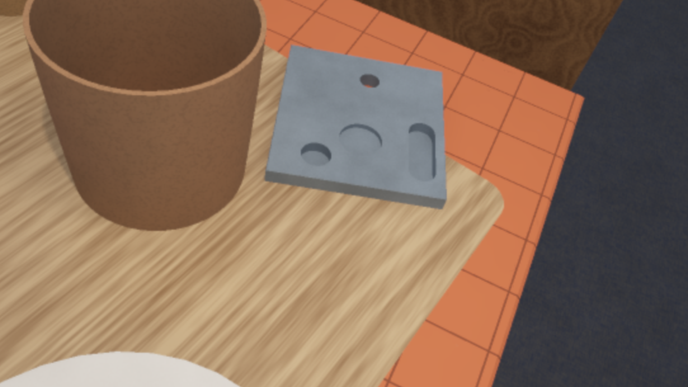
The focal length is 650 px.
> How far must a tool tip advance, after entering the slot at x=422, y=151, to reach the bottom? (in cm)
~0.7 cm
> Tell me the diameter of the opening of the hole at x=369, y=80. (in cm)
~1.3 cm
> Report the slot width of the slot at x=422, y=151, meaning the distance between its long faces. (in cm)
~1.6 cm
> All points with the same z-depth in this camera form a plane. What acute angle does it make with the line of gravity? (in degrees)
~50°
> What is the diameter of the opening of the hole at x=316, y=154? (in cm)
~1.7 cm
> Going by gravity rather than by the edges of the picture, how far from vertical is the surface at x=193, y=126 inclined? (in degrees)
~2°
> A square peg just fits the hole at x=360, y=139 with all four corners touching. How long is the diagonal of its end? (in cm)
~2.5 cm
